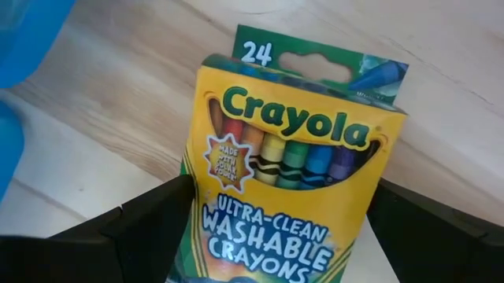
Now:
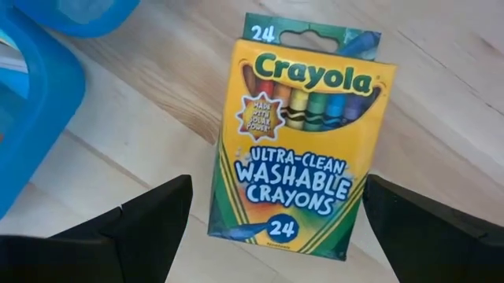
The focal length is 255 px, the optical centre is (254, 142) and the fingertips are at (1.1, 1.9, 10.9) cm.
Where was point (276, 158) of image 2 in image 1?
[242, 214]
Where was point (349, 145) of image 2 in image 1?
[333, 209]
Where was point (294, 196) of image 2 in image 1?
[261, 261]
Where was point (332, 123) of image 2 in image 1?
[314, 181]
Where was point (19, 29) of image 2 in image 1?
out of view
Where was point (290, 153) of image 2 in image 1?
[259, 212]
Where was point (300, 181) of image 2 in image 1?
[269, 245]
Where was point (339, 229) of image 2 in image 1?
out of view
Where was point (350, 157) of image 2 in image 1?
[334, 224]
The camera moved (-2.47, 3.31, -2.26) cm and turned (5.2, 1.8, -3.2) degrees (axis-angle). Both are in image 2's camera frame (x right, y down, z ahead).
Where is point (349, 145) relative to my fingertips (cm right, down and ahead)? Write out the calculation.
Match in image 1: (333, 209)
Lens distortion: small
Corrected for the turn = (333, 209) rotated by (-5.2, -1.8, 3.2) degrees = (322, 238)
Shift in y = 238 − 145 = 93 px
Pixels from centre = 238 − 142 = 96 px
Depth = (focal length × move down − pixels from centre × move ahead) / shift = (255 × 3.31 − 96 × (-2.26)) / 93 = (844.05 − (-216.96)) / 93 = 1061.01 / 93 = 11.4 cm
Right of the camera = (x − centre x) × depth / focal length = (349 − 254) × 11.4 / 255 = 4.2 cm
Down from the camera = (y − centre y) × depth / focal length = (145 − 142) × 11.4 / 255 = 0.1 cm
From the fingertips = (right, down, depth) − fingertips = (4.2, 0.1, 11.4) − (1.1, 1.9, 10.9) = (3.1, -1.8, 0.5) cm
If I closed now, would that point be between the fingertips? maybe
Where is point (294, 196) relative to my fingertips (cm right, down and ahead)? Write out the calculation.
Match in image 1: (261, 261)
Lens distortion: small
Corrected for the turn = (261, 261) rotated by (-5.2, -1.8, 3.2) degrees = (245, 291)
Shift in y = 291 − 196 = 95 px
Pixels from centre = 291 − 142 = 149 px
Depth = (focal length × move down − pixels from centre × move ahead) / shift = (255 × 3.31 − 149 × (-2.26)) / 95 = (844.05 − (-336.74)) / 95 = 1180.79 / 95 = 12.4 cm
Right of the camera = (x − centre x) × depth / focal length = (294 − 254) × 12.4 / 255 = 1.9 cm
Down from the camera = (y − centre y) × depth / focal length = (196 − 142) × 12.4 / 255 = 2.6 cm
From the fingertips = (right, down, depth) − fingertips = (1.9, 2.6, 12.4) − (1.1, 1.9, 10.9) = (0.8, 0.7, 1.5) cm
If I closed now, would that point be between the fingertips? maybe
